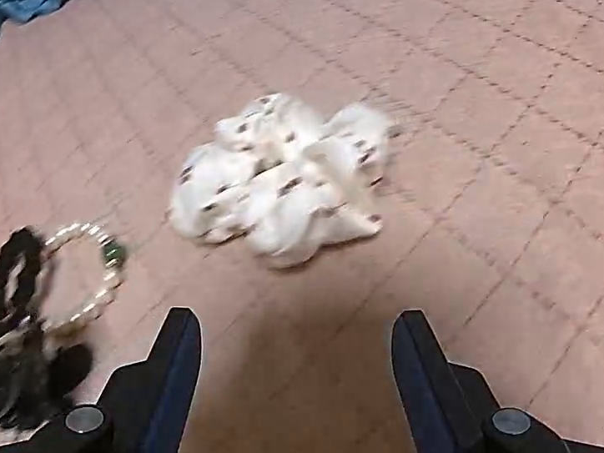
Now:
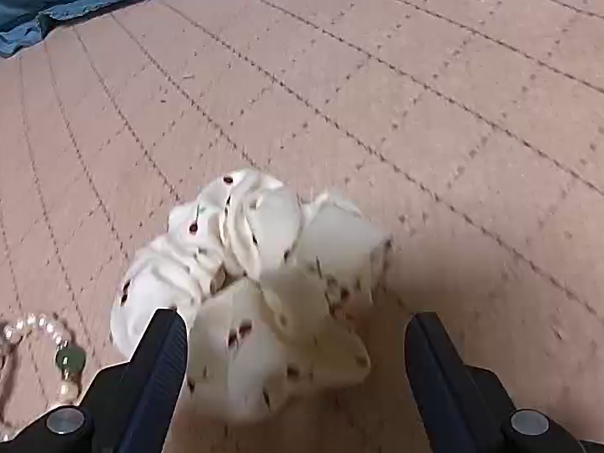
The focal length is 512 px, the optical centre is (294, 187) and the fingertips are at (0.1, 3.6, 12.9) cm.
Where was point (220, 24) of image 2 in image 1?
out of view
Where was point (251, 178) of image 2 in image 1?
[284, 98]
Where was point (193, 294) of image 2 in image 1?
[241, 177]
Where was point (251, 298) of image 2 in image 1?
[291, 171]
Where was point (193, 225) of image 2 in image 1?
[240, 127]
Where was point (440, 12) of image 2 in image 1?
out of view
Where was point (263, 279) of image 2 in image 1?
[300, 159]
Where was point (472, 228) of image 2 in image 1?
[451, 139]
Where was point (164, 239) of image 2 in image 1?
[211, 143]
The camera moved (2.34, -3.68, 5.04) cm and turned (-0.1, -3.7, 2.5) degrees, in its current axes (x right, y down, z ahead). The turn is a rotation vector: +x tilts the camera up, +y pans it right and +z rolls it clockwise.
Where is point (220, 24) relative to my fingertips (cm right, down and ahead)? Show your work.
In image 1: out of view, so can't triangulate
Depth by eye ≈ 29.1 cm
Right of the camera ≈ -4.4 cm
Down from the camera ≈ -9.7 cm
Offset = (right, down, depth) − fingertips = (-4.4, -9.7, 29.1) − (0.1, 3.6, 12.9) = (-4.5, -13.3, 16.2) cm
Would closing now pinch that exact spot? no
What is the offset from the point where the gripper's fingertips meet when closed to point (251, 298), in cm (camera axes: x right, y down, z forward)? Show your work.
In image 1: (291, 171)
Lens distortion: small
Corrected for the turn = (291, 171) rotated by (0.1, 3.7, -2.5) degrees = (323, 170)
Parallax in y = 170 − 298 = -128 px
Pixels from centre = 170 − 187 = -17 px
Depth = (focal length × move down − pixels from centre × move ahead) ÷ parallax = (512 × (-3.68) − (-17) × 5.04) ÷ (-128) = (-1884.16 − (-85.68)) ÷ (-128) = -1798.48 ÷ (-128) = 14.1 cm
Right of the camera = (x − centre x) × depth ÷ focal length = (251 − 294) × 14.1 ÷ 512 = -1.2 cm
Down from the camera = (y − centre y) × depth ÷ focal length = (298 − 187) × 14.1 ÷ 512 = 3.1 cm
Offset = (right, down, depth) − fingertips = (-1.2, 3.1, 14.1) − (0.1, 3.6, 12.9) = (-1.3, -0.5, 1.2) cm
Would closing now pinch that exact spot? maybe
